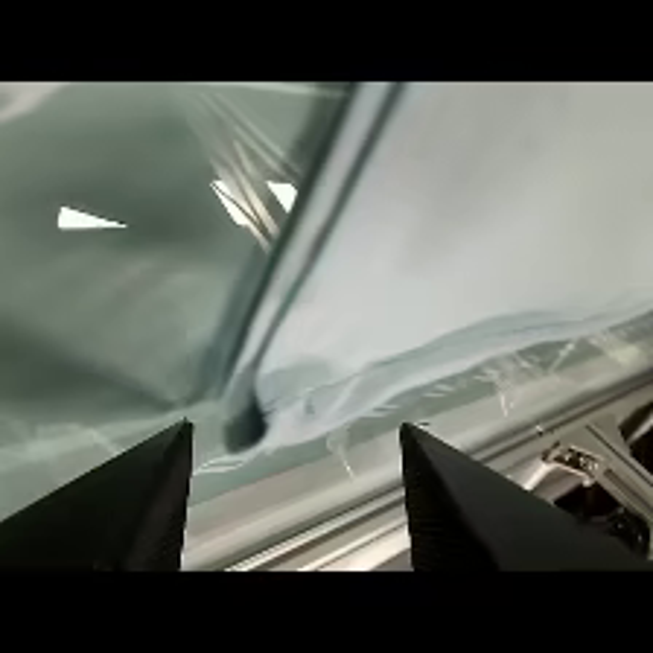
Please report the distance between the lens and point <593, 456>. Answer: Approximately 446 mm.
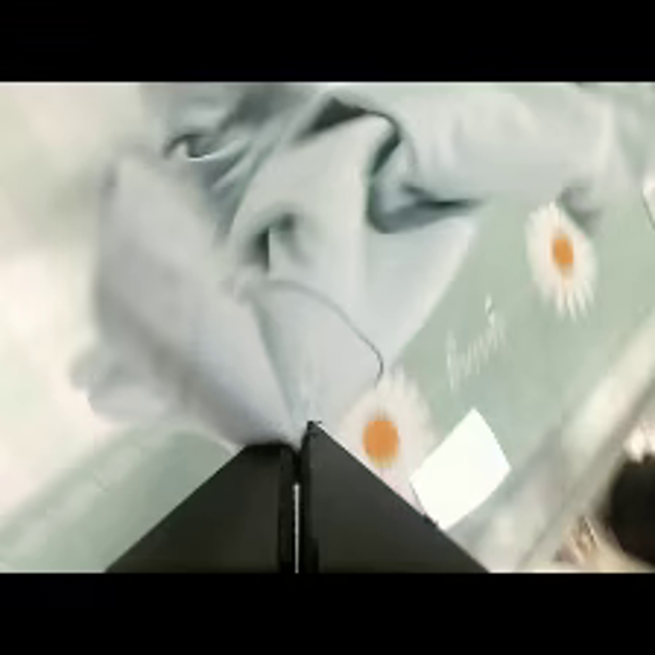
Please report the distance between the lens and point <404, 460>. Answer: Approximately 593 mm.
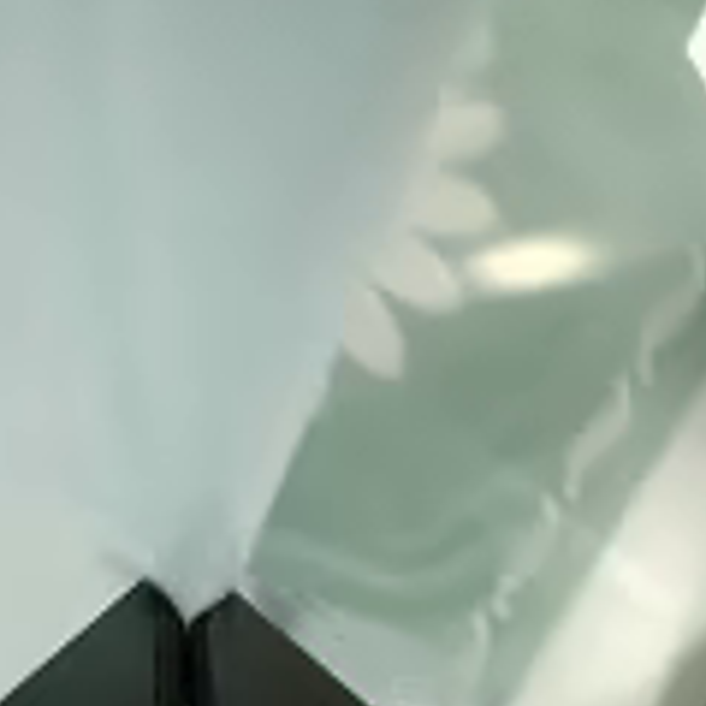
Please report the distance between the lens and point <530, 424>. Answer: Approximately 358 mm.
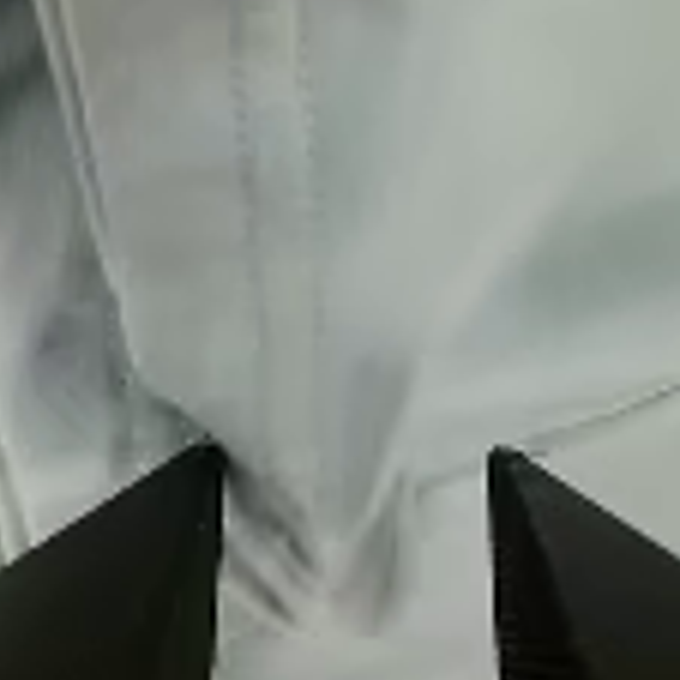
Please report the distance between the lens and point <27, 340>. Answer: Approximately 174 mm.
